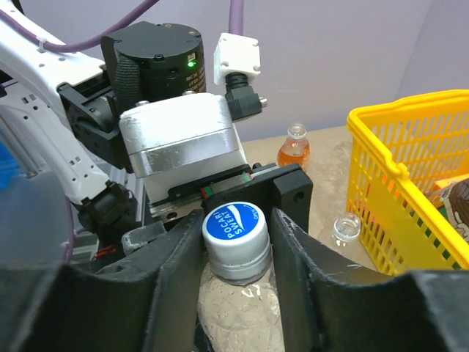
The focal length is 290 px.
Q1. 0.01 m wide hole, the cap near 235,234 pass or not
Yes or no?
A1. no

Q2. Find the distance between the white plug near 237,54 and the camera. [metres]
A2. 0.126 m

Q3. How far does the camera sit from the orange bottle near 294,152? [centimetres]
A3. 48.9 cm

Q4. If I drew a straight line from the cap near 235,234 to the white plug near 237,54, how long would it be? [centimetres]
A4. 7.8 cm

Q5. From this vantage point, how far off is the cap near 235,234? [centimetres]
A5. 12.2 cm

